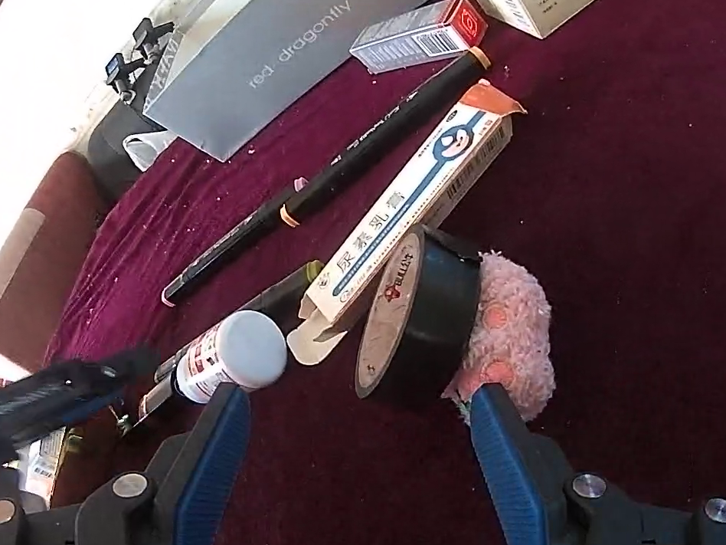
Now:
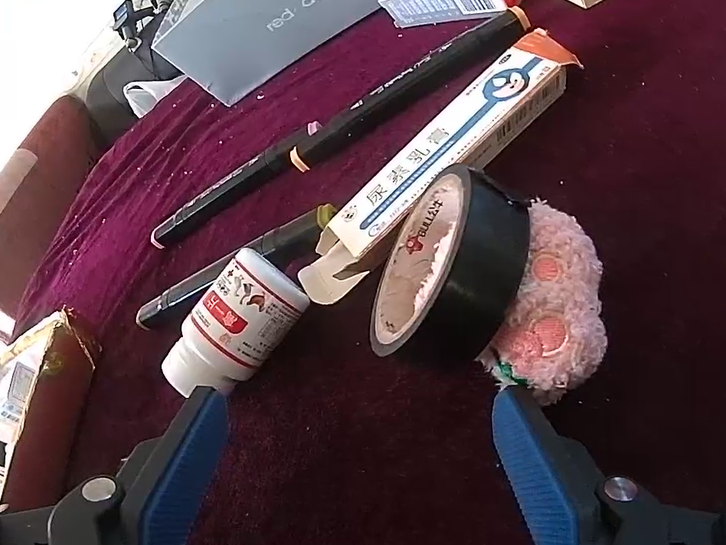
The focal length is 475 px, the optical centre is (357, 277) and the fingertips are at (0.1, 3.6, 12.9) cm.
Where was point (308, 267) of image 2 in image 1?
[295, 331]
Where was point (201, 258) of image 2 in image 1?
[210, 314]
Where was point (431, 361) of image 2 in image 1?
[407, 401]
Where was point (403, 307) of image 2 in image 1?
[382, 350]
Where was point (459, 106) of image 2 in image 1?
[413, 167]
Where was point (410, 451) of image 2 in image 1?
[401, 480]
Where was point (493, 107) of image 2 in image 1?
[442, 167]
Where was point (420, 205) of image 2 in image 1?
[392, 259]
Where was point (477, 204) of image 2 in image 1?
[430, 265]
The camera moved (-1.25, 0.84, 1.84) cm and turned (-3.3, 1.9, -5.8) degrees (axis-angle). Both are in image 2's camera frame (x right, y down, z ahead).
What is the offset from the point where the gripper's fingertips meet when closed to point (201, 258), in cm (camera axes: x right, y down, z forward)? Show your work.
In image 1: (210, 314)
Lens distortion: too large to triangulate
Depth by eye ≈ 27.9 cm
Right of the camera ≈ -9.6 cm
Down from the camera ≈ -1.1 cm
Offset = (right, down, depth) - fingertips = (-9.6, -1.1, 27.9) - (0.1, 3.6, 12.9) = (-9.7, -4.7, 15.0) cm
Between the fingers? no
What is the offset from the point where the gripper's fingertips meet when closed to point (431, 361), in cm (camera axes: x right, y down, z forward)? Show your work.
In image 1: (407, 401)
Lens distortion: small
With the camera's turn undone = (407, 401) rotated by (3.3, -1.9, 5.8) degrees = (379, 375)
Parallax in x = 379 - 431 = -52 px
Pixels from centre = 379 - 357 = 22 px
Depth = (focal length · move right - pixels from centre · move ahead) / parallax = (475 · (-1.25) - 22 · 1.84) / (-52) = (-593.75 - 40.48) / (-52) = -634.23 / (-52) = 12.2 cm
Right of the camera = (x - centre x) · depth / focal length = (431 - 357) · 12.2 / 475 = 1.9 cm
Down from the camera = (y - centre y) · depth / focal length = (361 - 277) · 12.2 / 475 = 2.2 cm
Offset = (right, down, depth) - fingertips = (1.9, 2.2, 12.2) - (0.1, 3.6, 12.9) = (1.8, -1.4, -0.7) cm
Between the fingers? maybe
